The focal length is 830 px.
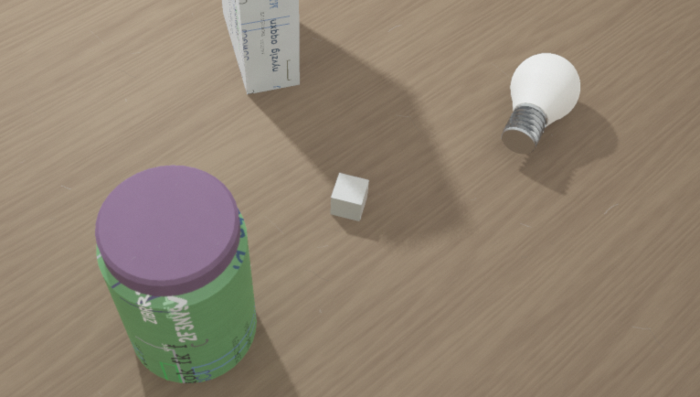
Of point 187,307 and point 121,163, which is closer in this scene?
point 187,307

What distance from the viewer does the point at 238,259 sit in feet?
1.385

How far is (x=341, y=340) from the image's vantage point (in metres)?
0.516

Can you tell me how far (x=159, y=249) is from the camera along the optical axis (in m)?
0.403

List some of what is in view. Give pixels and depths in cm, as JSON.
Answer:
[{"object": "jar", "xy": [178, 272], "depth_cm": 39.7}, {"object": "bulb", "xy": [539, 99], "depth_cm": 58.0}, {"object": "block", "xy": [349, 197], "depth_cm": 55.0}]

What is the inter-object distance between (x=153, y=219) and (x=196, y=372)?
11.1 cm

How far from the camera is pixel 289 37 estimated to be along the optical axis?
58.4 centimetres

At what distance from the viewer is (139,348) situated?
0.468 metres

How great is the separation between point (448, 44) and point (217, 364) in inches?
12.66

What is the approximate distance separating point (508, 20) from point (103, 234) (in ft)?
1.318

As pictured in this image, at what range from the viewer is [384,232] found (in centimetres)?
56.0

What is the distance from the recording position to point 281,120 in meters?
0.609

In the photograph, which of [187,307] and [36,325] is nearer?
[187,307]

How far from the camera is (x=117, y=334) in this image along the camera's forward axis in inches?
20.13

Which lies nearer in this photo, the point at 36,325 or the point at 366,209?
the point at 36,325

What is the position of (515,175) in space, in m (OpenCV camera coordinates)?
(0.118, -0.017, 0.591)

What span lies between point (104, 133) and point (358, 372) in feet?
0.830

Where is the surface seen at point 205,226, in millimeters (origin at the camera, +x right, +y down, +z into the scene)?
(-71, 14, 411)
